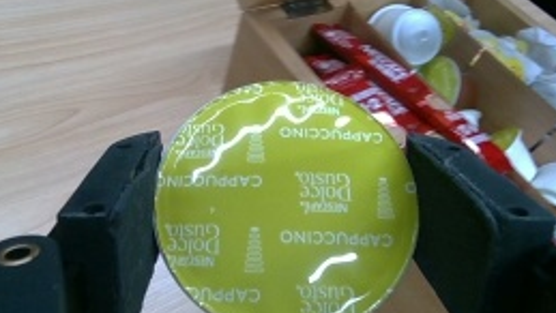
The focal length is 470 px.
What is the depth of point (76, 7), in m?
0.368
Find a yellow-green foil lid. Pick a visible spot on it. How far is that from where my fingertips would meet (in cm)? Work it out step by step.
Where the fingertips would meet: at (276, 172), depth ≈ 11.4 cm
Yellow-green foil lid: at (288, 215), depth ≈ 8.0 cm
Forward = object depth - fingertip depth = 8.0 - 11.4 = -3.4 cm
Right of the fingertips ≈ -0.1 cm
Down from the fingertips ≈ 0.5 cm
Straight-line distance = √(forward² + right² + down²) = √((-3.4)² + (-0.1)² + 0.5²) = 3.4 cm
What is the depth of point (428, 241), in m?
0.084
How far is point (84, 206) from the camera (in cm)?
6.9
